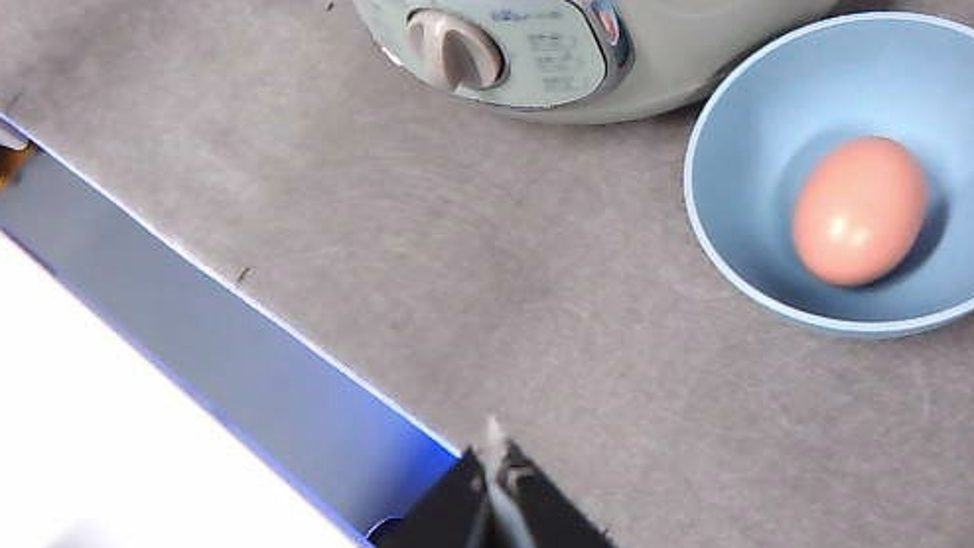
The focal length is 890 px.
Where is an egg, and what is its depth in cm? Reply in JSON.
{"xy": [858, 211], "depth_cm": 31.5}
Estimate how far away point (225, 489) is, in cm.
40.1
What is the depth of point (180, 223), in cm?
46.1
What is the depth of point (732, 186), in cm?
34.1
